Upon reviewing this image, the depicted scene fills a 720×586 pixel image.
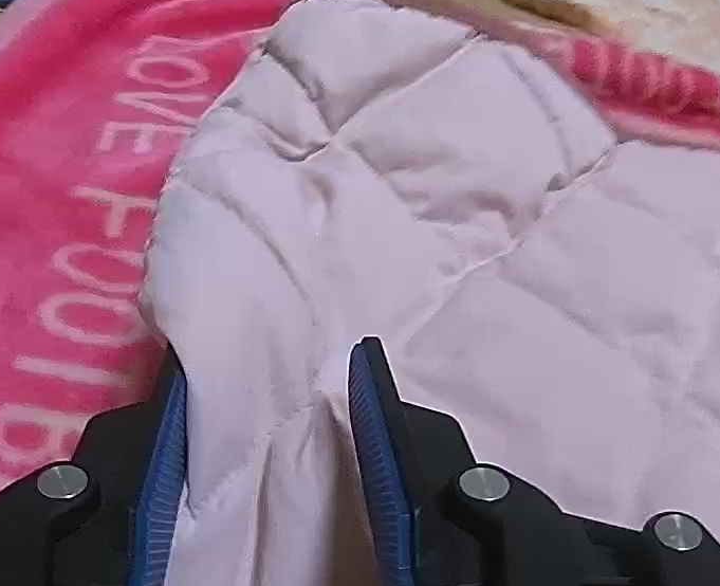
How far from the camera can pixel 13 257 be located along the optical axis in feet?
0.84

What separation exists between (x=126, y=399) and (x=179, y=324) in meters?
0.14

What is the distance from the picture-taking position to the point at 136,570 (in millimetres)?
68

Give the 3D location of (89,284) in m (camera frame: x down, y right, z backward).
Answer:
(-0.002, -0.114, -0.260)

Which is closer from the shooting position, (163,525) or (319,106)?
(163,525)

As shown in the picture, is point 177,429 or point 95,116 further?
point 95,116

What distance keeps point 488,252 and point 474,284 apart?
0.044 ft

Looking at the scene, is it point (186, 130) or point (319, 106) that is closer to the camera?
point (319, 106)

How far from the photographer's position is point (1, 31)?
1.062ft

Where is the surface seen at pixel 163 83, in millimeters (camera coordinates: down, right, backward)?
(-119, -111, -345)

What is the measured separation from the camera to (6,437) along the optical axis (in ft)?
0.69

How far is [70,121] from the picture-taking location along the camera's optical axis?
31.3 centimetres

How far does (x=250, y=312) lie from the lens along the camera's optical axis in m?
0.12

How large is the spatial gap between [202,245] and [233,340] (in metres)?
0.02

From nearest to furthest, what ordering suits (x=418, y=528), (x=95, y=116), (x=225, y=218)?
1. (x=418, y=528)
2. (x=225, y=218)
3. (x=95, y=116)

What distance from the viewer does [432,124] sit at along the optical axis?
7.31 inches

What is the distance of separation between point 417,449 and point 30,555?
0.177ft

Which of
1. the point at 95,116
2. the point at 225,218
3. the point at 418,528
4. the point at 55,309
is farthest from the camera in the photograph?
the point at 95,116

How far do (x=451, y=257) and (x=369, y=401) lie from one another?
0.278 feet

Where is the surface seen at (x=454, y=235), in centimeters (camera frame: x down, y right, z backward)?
(-1.6, 2.7, -18.5)

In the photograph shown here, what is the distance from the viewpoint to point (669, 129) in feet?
1.50

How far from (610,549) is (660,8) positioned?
2.532 ft

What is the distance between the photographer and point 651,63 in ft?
1.48
